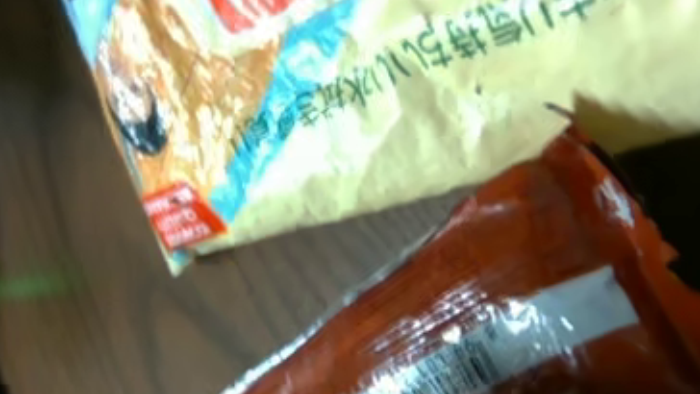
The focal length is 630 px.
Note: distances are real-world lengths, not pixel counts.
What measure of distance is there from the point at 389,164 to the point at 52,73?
0.199 meters

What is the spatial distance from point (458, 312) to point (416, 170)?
0.035 meters

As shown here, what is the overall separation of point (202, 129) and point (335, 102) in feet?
0.117

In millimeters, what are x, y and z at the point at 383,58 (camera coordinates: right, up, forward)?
(6, 24, 111)

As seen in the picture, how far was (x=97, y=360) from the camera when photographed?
248 millimetres

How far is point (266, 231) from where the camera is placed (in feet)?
0.486

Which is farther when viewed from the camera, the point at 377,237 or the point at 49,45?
the point at 49,45

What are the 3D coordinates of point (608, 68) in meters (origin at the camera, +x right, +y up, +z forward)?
(0.038, 0.019, 0.092)

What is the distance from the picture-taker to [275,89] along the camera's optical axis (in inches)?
4.94

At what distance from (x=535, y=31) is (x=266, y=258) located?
10.3 centimetres

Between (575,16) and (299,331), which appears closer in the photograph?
(575,16)

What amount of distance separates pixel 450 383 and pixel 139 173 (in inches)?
3.99

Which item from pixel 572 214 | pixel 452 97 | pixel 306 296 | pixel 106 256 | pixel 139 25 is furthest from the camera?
pixel 106 256

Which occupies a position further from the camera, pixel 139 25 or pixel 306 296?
pixel 306 296

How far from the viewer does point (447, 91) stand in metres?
0.107

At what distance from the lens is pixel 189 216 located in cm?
15.4

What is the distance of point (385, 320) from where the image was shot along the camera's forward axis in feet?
0.316

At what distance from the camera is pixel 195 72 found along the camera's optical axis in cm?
13.4

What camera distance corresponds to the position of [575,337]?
3.25 inches

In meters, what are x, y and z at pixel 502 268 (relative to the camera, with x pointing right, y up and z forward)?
(0.021, -0.010, 0.087)

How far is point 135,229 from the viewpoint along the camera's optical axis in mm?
221

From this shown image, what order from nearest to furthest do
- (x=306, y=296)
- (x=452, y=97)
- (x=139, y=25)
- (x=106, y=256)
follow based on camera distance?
(x=452, y=97), (x=139, y=25), (x=306, y=296), (x=106, y=256)
